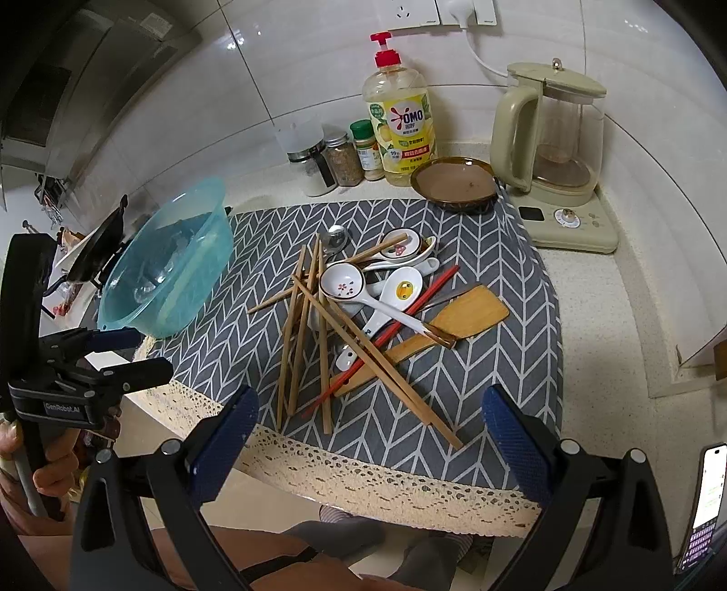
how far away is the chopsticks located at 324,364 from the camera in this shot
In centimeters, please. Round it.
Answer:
Maybe 28 centimeters.
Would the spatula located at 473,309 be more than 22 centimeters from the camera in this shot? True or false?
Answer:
true
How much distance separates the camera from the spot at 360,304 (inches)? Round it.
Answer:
About 13 inches.
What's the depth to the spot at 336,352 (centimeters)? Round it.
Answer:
Somewhere near 30 centimeters.
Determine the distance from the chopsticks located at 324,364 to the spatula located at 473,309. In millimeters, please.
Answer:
My estimate is 165 millimeters.
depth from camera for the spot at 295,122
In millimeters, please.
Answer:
Maybe 446 millimeters.
